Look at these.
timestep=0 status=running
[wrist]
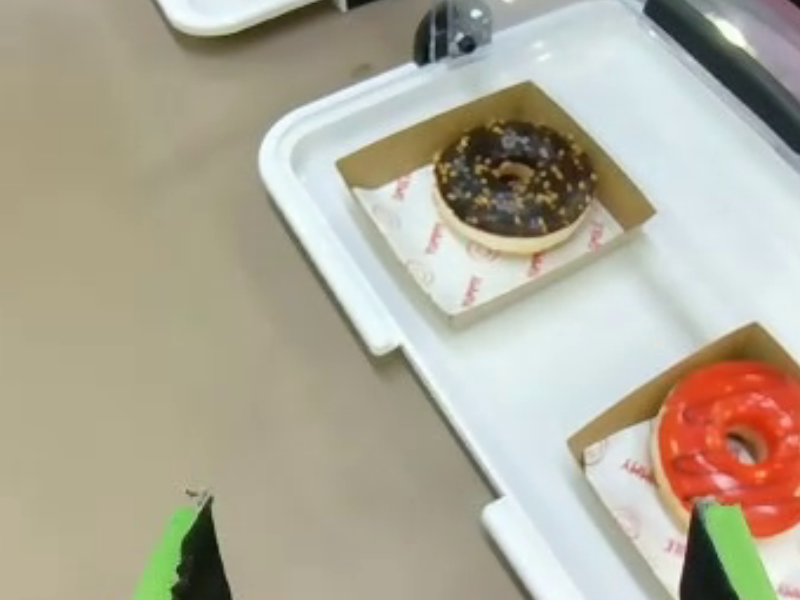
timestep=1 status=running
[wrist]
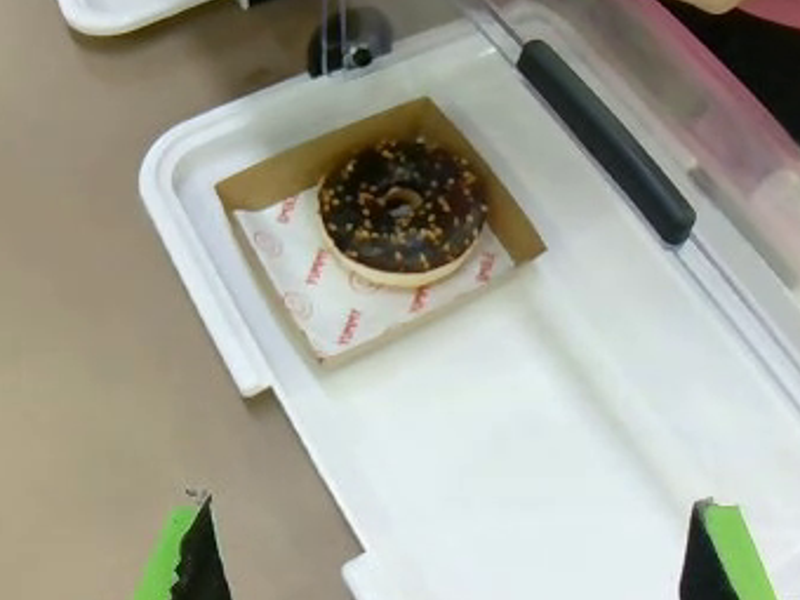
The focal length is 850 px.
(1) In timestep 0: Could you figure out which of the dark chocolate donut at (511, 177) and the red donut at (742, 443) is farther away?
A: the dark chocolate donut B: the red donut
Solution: A
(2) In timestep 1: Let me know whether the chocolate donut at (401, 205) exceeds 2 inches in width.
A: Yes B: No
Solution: A
